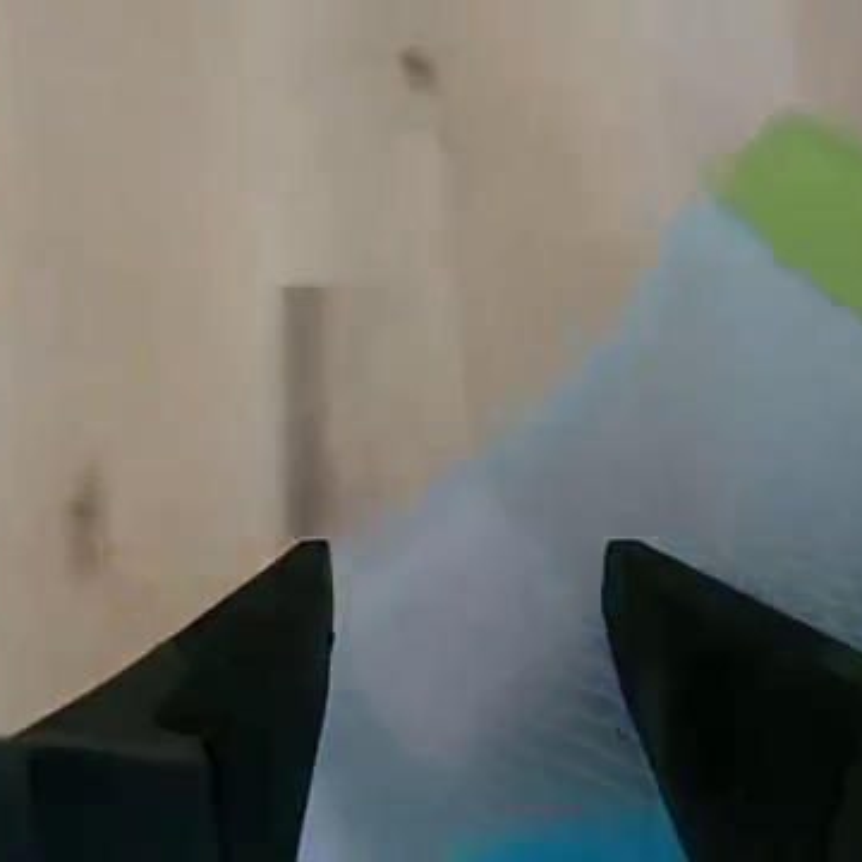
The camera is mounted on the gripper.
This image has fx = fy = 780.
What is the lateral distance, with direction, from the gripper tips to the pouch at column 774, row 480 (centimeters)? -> 7.3 centimeters to the right
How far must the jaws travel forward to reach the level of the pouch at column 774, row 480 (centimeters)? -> approximately 5.9 centimeters
